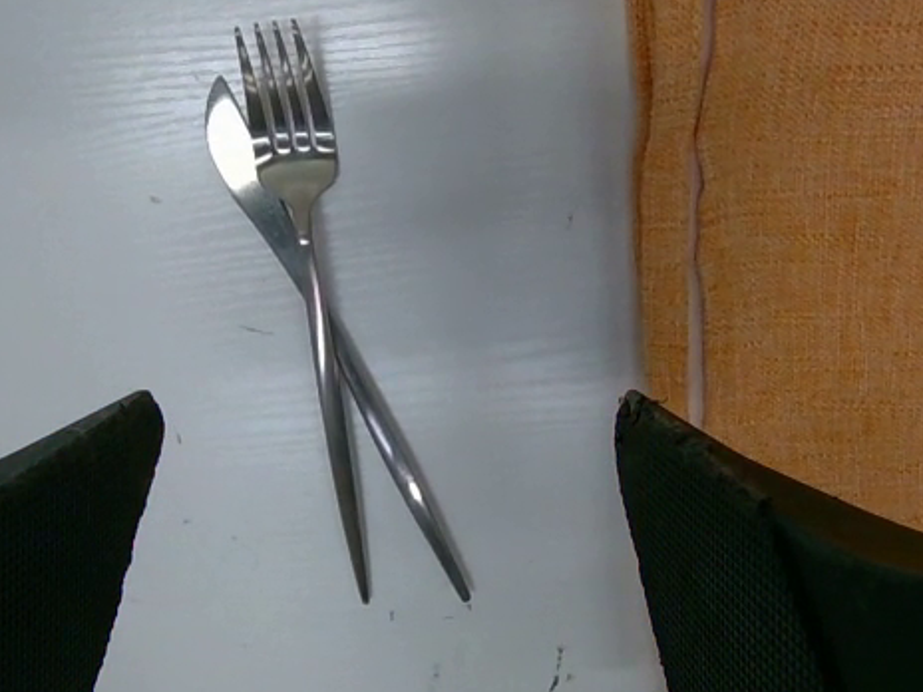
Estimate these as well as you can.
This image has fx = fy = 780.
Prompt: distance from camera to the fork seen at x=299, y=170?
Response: 25.5 cm

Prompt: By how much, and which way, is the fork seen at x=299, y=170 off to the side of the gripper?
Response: left by 3.2 cm

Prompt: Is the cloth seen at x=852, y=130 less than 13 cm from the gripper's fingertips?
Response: no

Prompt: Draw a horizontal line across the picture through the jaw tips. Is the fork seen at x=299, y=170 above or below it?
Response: above

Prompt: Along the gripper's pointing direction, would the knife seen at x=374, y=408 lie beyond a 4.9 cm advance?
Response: yes

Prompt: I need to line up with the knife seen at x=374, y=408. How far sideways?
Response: left by 0.9 cm

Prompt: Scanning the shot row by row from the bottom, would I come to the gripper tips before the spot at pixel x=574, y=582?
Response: no

